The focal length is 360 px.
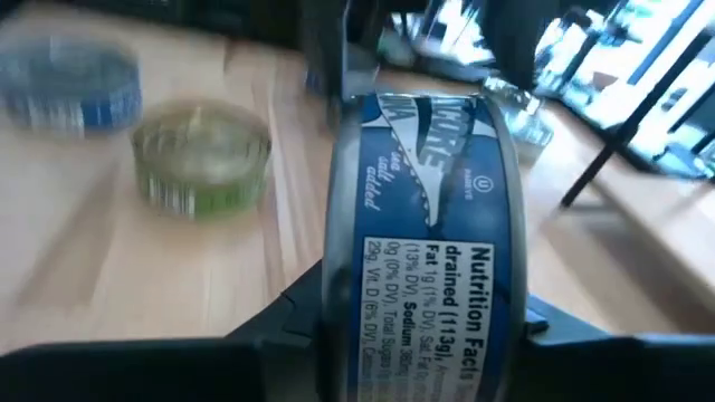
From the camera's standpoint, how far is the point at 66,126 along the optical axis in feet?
0.80

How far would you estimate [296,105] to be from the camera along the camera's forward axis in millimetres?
372

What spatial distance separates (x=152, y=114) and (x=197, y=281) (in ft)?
0.56

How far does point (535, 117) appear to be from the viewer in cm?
45.6

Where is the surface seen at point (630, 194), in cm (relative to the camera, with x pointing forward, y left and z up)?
(33.7, -24.9, 0.7)

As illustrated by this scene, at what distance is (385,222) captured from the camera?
6.4 cm

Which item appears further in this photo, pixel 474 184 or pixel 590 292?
pixel 590 292

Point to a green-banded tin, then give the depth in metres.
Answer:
(201, 156), 0.229 metres

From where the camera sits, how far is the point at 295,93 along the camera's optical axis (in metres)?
0.39

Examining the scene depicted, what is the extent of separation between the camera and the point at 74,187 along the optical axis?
8.64 inches

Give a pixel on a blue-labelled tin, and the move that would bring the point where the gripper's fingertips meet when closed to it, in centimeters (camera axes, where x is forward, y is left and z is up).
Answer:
[419,233], offset (-4.5, 0.1, 1.3)

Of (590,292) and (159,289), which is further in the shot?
(590,292)

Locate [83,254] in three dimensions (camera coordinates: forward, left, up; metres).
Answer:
(0.191, 0.150, -0.028)

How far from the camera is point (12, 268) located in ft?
0.57

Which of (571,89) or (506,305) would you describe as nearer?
(506,305)

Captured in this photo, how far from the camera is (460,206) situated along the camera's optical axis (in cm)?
6.5

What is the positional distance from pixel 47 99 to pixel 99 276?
0.435 ft

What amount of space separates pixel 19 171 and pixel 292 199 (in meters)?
0.16

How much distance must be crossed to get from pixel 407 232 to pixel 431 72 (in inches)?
20.00
